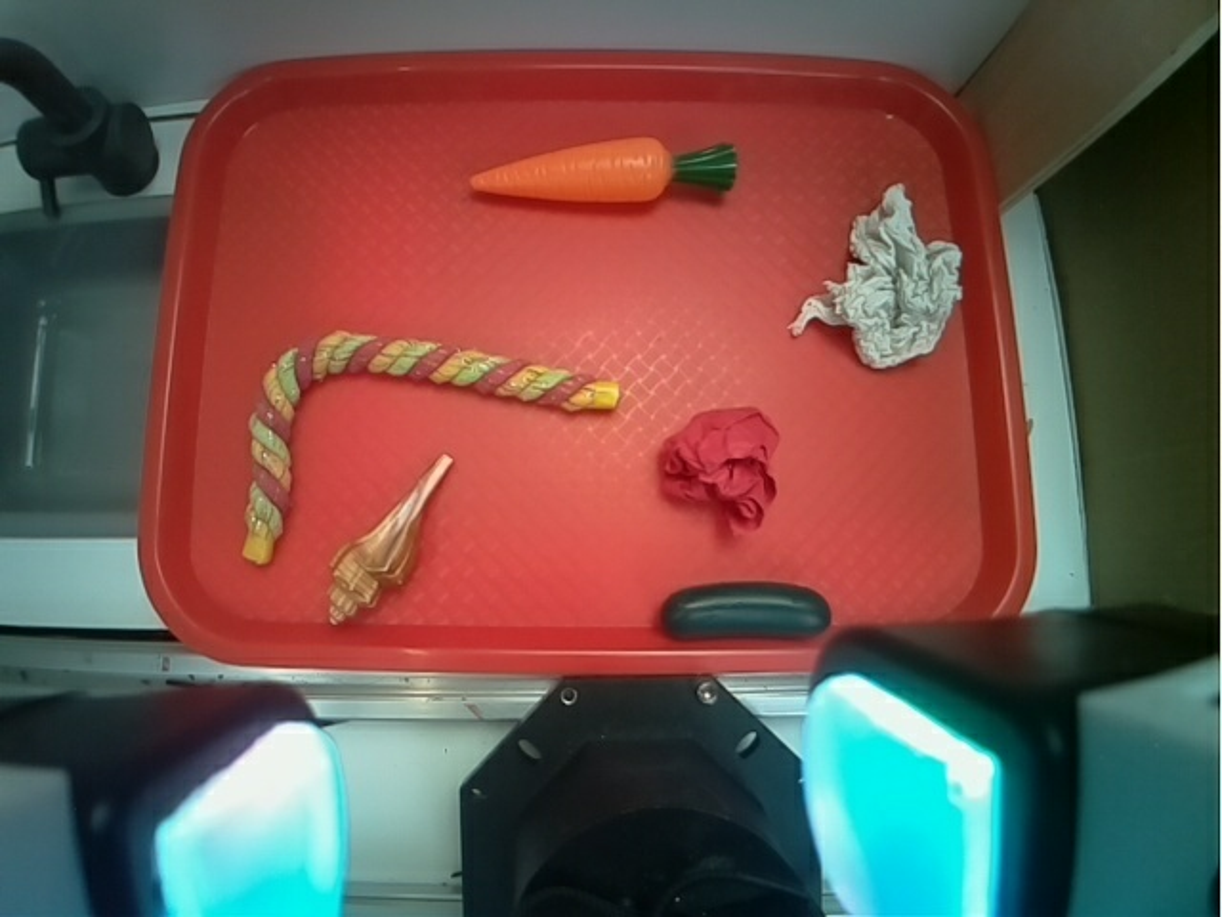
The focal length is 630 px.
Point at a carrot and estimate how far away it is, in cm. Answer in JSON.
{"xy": [631, 170], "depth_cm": 29.3}
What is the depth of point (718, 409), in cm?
26.6
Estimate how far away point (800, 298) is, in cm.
30.4
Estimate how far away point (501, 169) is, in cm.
30.0
